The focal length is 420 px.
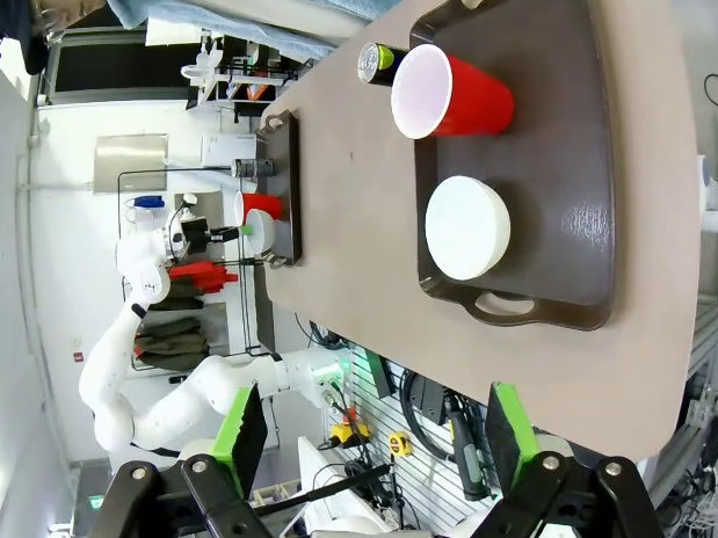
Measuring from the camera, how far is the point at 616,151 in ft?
1.06

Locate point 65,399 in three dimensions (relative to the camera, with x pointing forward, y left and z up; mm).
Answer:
(4017, 3535, -1534)

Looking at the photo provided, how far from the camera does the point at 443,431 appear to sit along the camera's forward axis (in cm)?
81.1

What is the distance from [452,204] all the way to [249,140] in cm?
457.7

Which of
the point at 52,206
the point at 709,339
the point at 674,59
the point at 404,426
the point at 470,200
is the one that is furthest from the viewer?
the point at 52,206

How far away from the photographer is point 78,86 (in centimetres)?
378.8

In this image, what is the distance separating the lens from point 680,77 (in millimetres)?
252

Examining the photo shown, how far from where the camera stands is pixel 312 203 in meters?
0.93

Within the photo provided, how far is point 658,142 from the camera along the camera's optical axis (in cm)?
28.4

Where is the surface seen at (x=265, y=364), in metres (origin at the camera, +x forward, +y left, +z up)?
(1.121, 0.260, -0.263)

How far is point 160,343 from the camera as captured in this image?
4007 millimetres

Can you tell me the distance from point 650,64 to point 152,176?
15.889 feet

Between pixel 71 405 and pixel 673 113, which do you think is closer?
pixel 673 113

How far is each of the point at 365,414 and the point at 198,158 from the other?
4193 millimetres

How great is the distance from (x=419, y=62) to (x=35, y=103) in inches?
206.13

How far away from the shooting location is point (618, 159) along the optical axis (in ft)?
1.06

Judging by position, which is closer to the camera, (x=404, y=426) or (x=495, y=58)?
(x=495, y=58)

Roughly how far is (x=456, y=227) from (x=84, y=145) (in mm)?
4935

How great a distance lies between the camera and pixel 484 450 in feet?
2.31

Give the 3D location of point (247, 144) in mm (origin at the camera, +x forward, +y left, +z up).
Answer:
(4586, 1281, 1433)

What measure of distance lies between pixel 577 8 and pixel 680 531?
132.5cm

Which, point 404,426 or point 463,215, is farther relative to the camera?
point 404,426

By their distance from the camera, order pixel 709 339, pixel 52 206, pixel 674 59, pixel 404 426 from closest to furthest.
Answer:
pixel 674 59 < pixel 709 339 < pixel 404 426 < pixel 52 206
